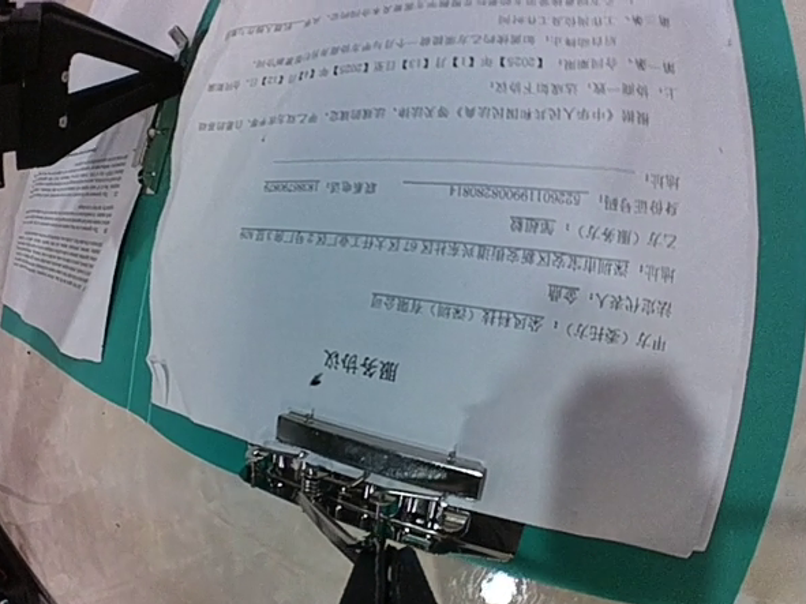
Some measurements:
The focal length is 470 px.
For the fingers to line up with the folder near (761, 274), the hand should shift 9.5 centimeters right.
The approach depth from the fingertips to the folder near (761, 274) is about 2.4 centimeters.
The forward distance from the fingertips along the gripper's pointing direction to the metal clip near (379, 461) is 3.6 centimeters.
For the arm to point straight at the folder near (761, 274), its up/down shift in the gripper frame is 6.1 centimeters up.
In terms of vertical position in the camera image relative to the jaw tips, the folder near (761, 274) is further up.
